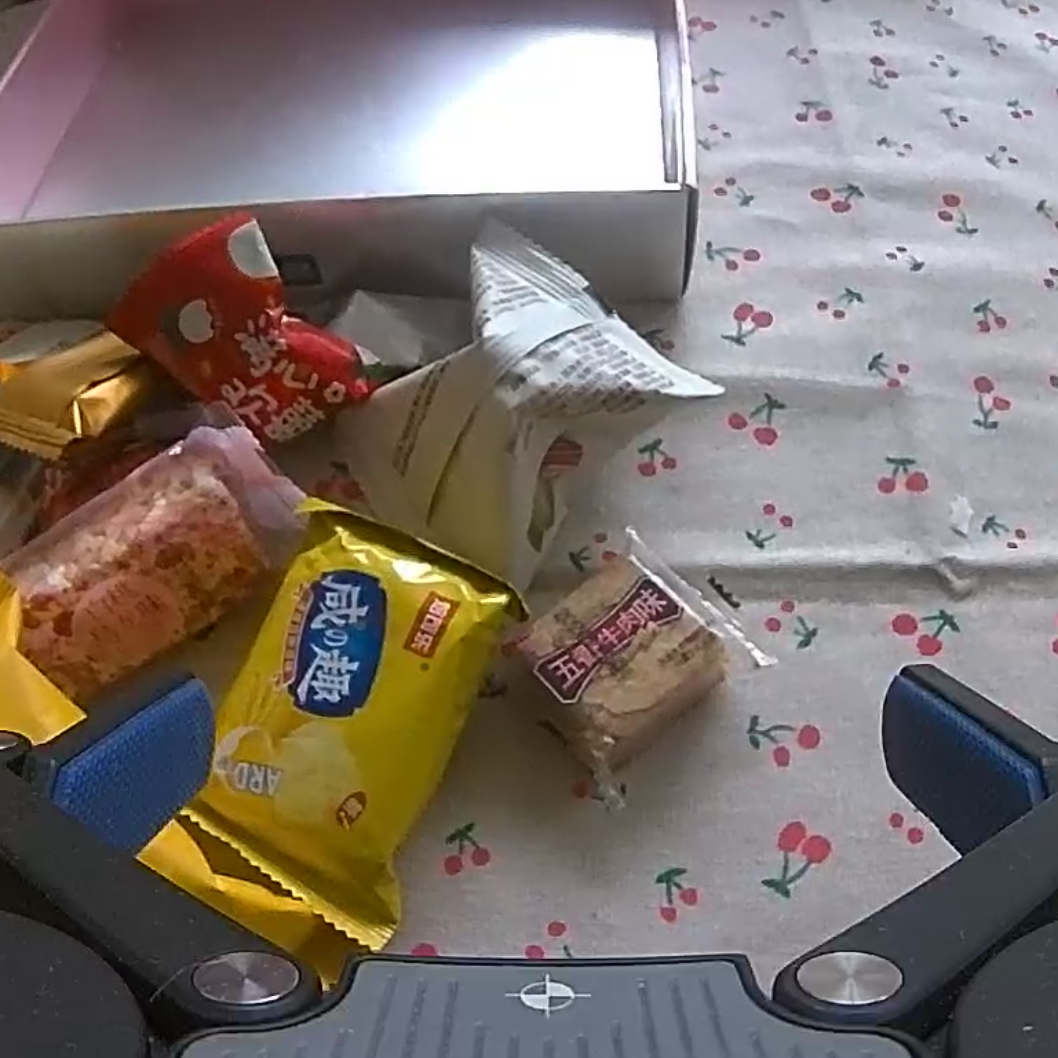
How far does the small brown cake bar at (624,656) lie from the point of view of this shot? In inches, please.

9 inches

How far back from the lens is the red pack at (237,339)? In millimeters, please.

249 millimeters

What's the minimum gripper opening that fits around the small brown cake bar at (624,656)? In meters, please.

0.04 meters

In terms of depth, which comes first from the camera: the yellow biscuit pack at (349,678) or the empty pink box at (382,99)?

the yellow biscuit pack

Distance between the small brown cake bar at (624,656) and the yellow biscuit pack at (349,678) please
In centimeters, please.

6 centimeters

